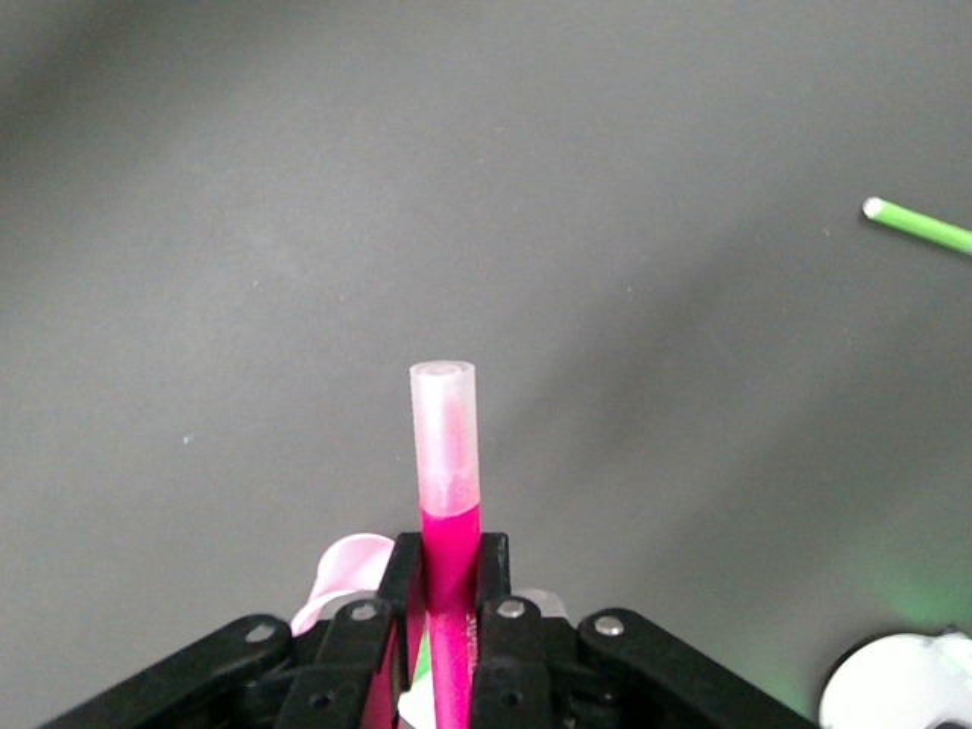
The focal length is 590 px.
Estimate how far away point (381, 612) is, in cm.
11.9
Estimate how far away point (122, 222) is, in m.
0.437
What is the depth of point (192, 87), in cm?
42.6
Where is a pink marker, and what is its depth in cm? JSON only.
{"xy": [444, 386], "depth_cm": 13.6}
